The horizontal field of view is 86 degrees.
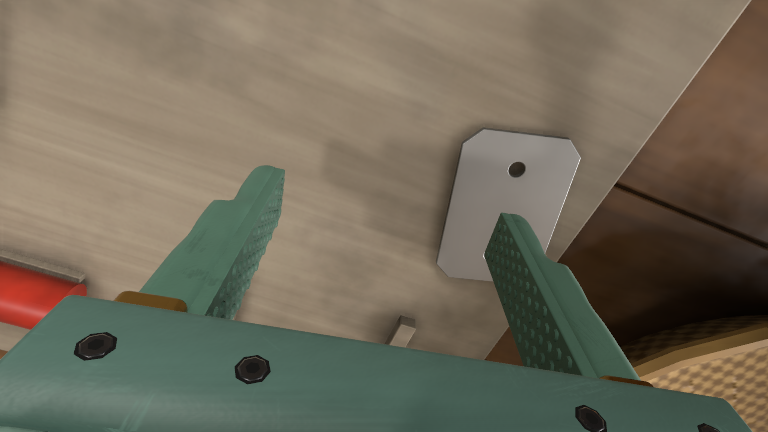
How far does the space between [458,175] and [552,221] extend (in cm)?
5.5

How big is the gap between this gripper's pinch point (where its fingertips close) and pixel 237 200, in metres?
0.057

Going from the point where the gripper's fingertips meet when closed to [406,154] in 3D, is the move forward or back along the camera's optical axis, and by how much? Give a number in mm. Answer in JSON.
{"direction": "forward", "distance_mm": 41}

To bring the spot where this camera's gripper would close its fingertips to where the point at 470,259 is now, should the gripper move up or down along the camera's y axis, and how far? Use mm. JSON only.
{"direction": "down", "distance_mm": 24}

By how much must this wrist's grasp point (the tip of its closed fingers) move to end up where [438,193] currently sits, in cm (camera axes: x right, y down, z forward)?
(2.5, -1.0, 5.1)

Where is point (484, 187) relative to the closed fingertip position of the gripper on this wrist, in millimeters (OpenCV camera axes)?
(46, -13, 45)

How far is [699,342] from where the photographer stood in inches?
8.03

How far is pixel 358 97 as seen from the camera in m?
0.181

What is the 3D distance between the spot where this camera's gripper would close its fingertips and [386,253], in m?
0.072

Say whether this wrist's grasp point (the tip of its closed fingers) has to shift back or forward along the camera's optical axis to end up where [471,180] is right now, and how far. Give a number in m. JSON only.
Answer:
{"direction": "forward", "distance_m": 0.044}

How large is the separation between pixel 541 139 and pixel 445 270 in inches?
3.27

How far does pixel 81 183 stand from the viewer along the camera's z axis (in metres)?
0.203

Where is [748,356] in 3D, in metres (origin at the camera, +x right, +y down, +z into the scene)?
(0.236, 0.091, 0.266)

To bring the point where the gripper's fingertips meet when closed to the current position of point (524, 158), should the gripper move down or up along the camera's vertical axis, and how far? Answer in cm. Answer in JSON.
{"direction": "up", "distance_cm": 2.6}

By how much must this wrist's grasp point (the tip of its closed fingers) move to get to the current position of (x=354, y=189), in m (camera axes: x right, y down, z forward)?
(-0.017, -0.012, 0.050)

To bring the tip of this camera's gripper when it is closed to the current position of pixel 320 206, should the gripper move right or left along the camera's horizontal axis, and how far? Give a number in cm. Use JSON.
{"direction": "left", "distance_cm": 3.4}

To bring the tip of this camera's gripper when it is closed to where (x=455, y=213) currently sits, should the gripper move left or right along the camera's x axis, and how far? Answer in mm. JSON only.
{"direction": "right", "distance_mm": 34}

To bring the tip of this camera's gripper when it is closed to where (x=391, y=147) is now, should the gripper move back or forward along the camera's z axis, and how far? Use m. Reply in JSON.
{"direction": "forward", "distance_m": 0.039}

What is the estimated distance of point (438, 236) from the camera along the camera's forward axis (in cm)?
21.5

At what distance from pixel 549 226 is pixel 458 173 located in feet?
0.186
